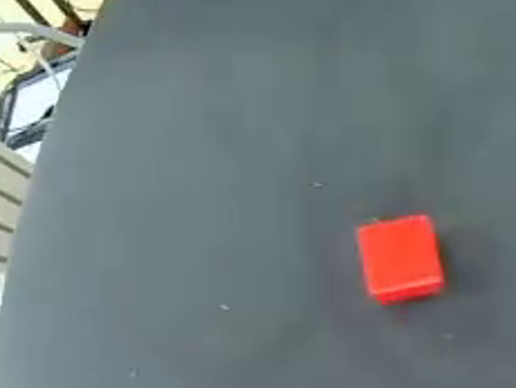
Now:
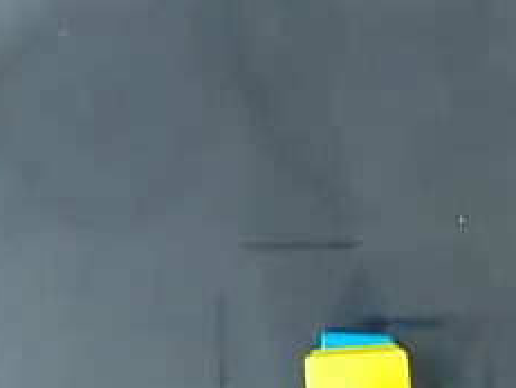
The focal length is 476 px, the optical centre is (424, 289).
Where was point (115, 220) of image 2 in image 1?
[452, 28]
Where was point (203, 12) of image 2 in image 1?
out of view
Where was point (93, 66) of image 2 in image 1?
out of view
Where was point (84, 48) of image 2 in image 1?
out of view
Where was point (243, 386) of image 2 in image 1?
out of view
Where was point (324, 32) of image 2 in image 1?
out of view
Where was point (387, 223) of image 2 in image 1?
out of view
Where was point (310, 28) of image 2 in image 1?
out of view
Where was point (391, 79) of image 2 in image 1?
out of view
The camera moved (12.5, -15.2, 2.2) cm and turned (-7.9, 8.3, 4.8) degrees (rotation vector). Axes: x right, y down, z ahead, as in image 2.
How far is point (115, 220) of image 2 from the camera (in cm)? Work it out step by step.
In image 1: (452, 28)
Lens distortion: too large to triangulate
Depth ≈ 20.3 cm
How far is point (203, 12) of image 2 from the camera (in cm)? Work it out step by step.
In image 1: out of view, so can't triangulate
Depth ≈ 21.3 cm
